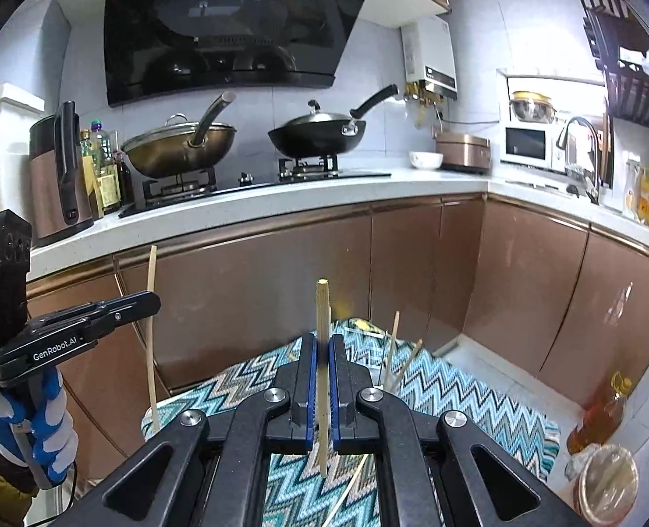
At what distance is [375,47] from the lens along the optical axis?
1055mm

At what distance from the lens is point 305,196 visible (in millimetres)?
522

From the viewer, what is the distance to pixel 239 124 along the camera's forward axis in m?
0.91

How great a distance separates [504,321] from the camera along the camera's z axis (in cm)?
92.8

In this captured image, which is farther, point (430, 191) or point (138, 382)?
point (430, 191)

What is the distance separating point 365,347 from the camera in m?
0.58

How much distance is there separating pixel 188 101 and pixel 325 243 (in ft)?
2.53

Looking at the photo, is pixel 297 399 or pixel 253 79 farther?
pixel 253 79

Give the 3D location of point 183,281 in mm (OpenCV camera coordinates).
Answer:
(-259, 31, 450)

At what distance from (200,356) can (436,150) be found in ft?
4.85

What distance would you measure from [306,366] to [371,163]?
1.31m

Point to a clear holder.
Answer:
[369, 347]

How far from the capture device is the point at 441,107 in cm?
136.4

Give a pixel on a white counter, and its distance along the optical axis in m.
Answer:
(272, 189), 0.525 m

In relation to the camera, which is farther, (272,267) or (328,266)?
(328,266)

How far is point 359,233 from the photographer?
629 mm

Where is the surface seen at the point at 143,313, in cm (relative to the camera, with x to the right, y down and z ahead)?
(-13.6, 3.6, 16.8)

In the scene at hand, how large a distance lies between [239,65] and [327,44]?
33.8cm

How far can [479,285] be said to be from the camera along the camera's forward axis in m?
1.02

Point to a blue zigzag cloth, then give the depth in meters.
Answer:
[469, 395], 0.416 meters
